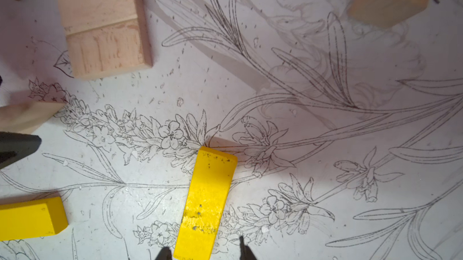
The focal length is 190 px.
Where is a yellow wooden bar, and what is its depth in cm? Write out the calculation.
Position in the image: (216, 164)
Edge pixels: (186, 202), (222, 212)
Apparent size = sqrt((222 - 186)^2 + (212 - 202)^2) = 37 px
Physical size: about 2.9 cm
Distance = focal length * physical size / apparent size = 190 * 2.9 / 37 = 14.9 cm
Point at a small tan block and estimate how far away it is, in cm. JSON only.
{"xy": [388, 2], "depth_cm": 10.7}
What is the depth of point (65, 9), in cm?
14.2
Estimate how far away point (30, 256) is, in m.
0.203
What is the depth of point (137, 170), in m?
0.170
